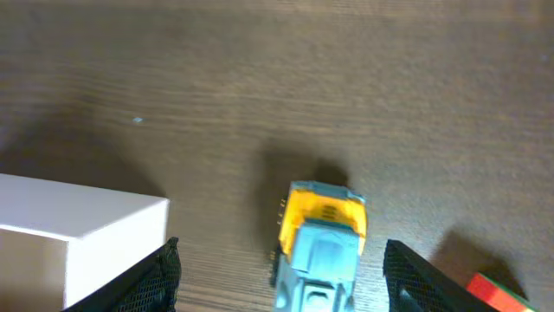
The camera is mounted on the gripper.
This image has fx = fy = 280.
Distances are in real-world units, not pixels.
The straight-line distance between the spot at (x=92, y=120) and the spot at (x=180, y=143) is 0.083 m.
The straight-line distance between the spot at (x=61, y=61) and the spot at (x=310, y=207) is 0.250 m.
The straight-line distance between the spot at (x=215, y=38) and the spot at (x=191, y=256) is 0.188 m.
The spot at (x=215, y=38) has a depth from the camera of 0.234 m.
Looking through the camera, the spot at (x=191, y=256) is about 0.244 m away.
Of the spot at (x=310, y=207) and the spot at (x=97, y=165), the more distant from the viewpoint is the spot at (x=97, y=165).
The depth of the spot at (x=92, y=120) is 0.246 m.
